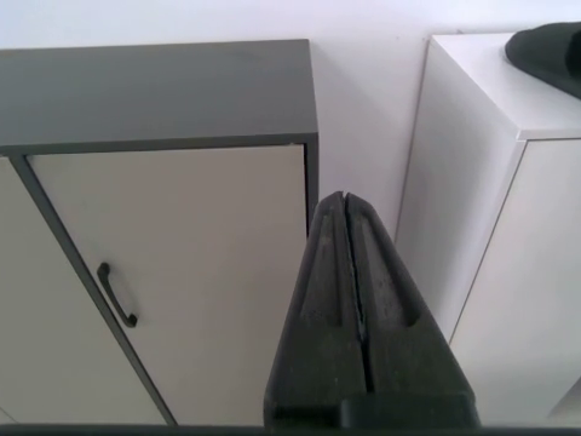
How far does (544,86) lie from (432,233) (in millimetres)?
247

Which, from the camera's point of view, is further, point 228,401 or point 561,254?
point 228,401

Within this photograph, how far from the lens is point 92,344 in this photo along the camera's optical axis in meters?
0.585

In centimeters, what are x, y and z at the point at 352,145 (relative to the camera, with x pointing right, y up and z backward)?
(11.6, 13.2, -72.5)

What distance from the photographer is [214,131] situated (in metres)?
0.408

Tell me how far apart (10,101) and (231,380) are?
0.502m

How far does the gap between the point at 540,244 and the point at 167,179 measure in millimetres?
439

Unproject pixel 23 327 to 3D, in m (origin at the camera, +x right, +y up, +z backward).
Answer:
(-0.366, -0.151, -0.558)

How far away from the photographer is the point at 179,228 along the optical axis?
45.4 cm

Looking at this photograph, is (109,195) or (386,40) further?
(386,40)

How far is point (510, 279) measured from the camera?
501mm

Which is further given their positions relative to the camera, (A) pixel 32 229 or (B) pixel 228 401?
(B) pixel 228 401

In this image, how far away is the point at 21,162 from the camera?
407 mm

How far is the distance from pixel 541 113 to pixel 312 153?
246mm

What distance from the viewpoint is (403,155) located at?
73.3cm

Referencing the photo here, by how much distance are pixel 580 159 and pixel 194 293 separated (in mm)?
473

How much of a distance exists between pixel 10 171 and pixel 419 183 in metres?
0.556

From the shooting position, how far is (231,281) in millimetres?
508

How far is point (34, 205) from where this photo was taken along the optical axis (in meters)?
0.433

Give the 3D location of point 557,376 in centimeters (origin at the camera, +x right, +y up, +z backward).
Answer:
(47.1, -27.9, -66.2)

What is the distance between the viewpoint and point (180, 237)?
0.462m
